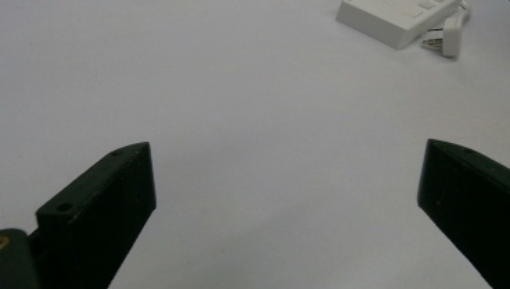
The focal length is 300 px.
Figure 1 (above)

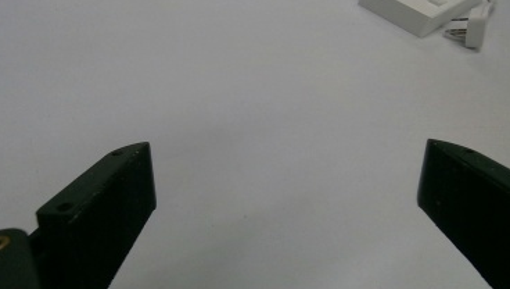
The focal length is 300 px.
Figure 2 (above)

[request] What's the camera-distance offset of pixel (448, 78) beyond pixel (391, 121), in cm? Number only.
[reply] 5.4
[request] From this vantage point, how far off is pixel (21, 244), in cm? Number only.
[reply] 5.7
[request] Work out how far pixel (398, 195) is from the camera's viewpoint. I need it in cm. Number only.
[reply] 18.2
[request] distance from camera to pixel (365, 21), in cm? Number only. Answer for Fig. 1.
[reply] 34.1
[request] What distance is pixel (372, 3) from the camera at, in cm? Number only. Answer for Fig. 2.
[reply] 34.6
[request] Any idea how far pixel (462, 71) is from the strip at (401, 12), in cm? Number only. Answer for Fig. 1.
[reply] 9.6
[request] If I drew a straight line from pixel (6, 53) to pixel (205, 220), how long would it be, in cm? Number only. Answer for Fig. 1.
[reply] 22.4
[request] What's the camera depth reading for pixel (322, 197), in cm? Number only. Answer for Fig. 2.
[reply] 17.3
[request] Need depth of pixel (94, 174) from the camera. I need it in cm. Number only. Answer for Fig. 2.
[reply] 7.6
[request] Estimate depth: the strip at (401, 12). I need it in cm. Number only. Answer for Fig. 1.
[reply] 34.5
